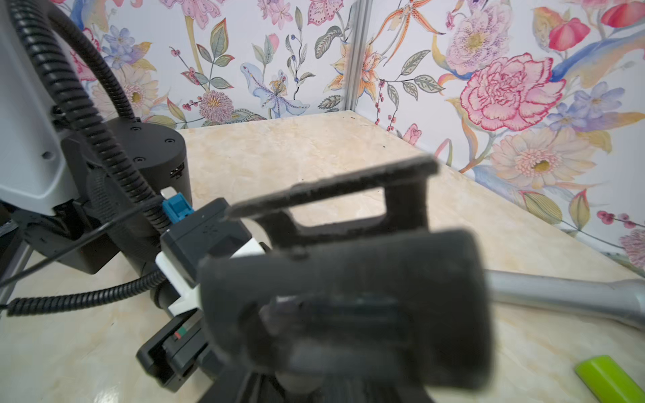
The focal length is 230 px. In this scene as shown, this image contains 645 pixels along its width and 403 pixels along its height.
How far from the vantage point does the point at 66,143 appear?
5.43 inches

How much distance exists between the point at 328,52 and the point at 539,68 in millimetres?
503

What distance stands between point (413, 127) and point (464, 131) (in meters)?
0.137

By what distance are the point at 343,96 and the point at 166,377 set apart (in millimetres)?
799

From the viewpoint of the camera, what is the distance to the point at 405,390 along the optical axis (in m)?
0.057

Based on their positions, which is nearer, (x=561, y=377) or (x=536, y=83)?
(x=561, y=377)

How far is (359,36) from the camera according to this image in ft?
2.267

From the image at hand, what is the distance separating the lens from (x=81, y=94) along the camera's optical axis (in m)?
0.100

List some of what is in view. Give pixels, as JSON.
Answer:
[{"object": "blurred black clip holder", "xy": [349, 278]}]

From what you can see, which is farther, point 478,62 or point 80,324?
point 478,62

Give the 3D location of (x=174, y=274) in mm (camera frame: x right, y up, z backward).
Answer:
(-73, -39, -117)

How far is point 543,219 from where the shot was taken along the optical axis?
42.5 centimetres

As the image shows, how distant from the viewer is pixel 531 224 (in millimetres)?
387

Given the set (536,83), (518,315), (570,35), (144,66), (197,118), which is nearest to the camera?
(518,315)

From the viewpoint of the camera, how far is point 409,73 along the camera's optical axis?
599 mm

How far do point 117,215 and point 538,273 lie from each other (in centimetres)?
46.5

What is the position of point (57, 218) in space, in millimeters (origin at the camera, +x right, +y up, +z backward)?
(-163, -15, -143)

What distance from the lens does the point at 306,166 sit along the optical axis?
1.554 feet
